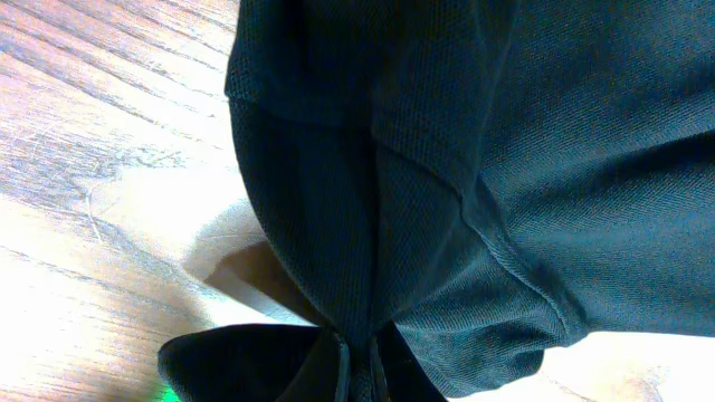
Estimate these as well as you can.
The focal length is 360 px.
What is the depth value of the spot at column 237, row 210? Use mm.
138
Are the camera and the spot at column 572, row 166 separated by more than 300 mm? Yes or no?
no
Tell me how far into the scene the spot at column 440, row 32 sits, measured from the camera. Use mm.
104
